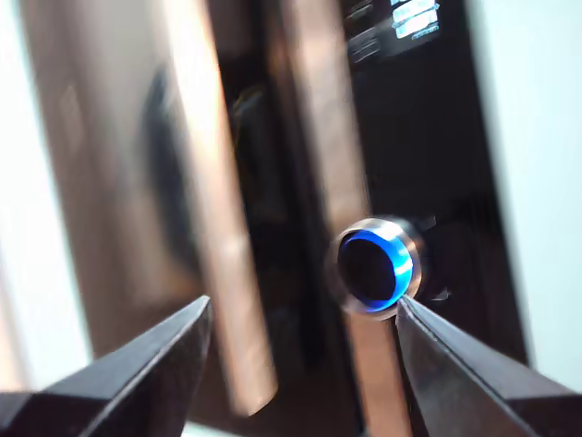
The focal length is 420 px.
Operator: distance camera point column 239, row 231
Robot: Looks like 0.286 m.
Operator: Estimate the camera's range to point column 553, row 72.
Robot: I'd say 0.178 m.
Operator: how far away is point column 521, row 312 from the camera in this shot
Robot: It's roughly 0.204 m from the lens.
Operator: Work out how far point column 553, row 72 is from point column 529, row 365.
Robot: They're about 0.137 m apart.
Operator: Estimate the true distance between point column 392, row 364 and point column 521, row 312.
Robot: Just about 0.081 m.
